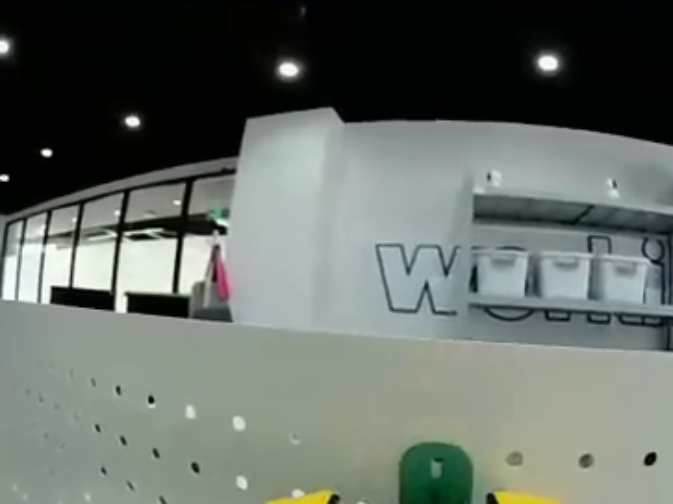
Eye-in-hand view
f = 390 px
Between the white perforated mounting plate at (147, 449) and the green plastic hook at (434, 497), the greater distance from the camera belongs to the white perforated mounting plate.
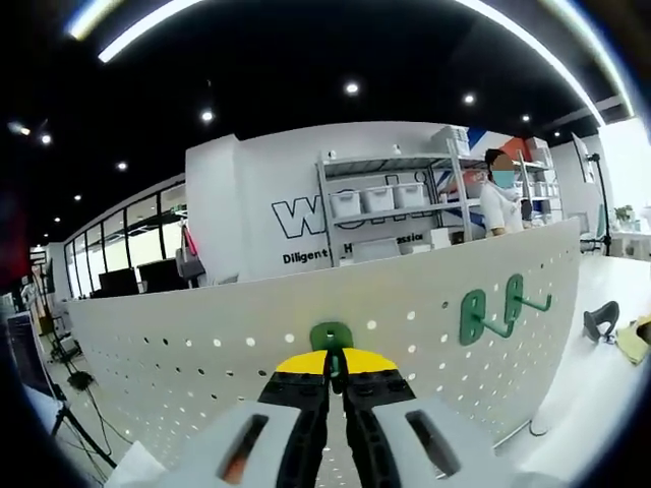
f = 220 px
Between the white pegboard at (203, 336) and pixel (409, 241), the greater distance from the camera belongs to pixel (409, 241).
